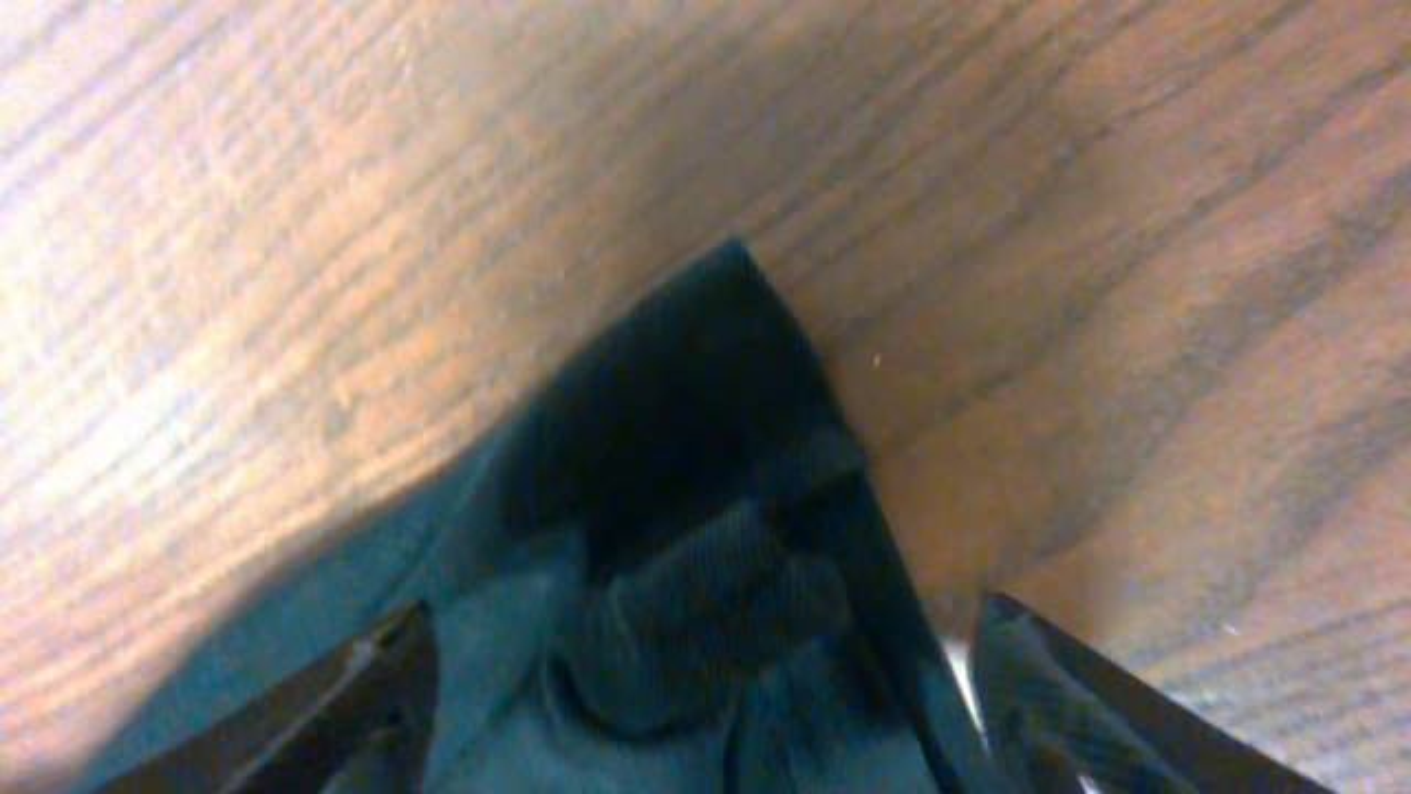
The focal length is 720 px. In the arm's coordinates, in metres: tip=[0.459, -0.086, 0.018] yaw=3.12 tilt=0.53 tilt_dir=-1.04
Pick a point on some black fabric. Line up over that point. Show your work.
Black fabric: at (644, 550)
Spot straight below the gripper: (737, 612)
Error right in the picture ≈ -0.016 m
Error up in the picture ≈ 0.009 m
Picture right, in the arm's axes = (cos(yaw), sin(yaw)) = (cos(3.12), sin(3.12)) = (-1.000, 0.022)
Picture up, in the arm's axes = (-sin(yaw), cos(yaw)) = (-0.022, -1.000)
Move = error right × picture right + error up × picture up = -0.016 × (-1.000, 0.022) + 0.009 × (-0.022, -1.000) = (0.016, -0.009) m
New position = tip + move = (0.459, -0.086) + (0.016, -0.009) = (0.475, -0.095) m
Distance to move = √(0.016² + (-0.009)²) = 0.018 m
Lined up before moving (within 0.02 m)? 0.018 < 0.02, so yes
